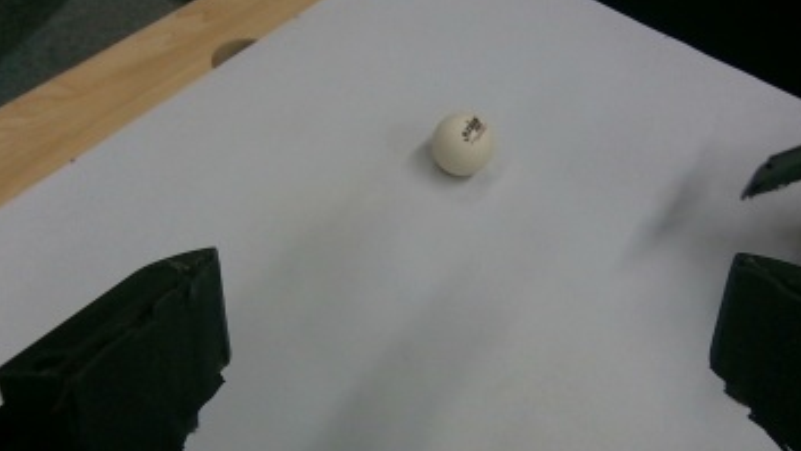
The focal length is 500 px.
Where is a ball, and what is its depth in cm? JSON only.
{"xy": [463, 144], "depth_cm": 30.1}
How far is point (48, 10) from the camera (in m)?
1.301
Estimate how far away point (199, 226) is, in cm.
29.1
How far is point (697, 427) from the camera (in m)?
0.263
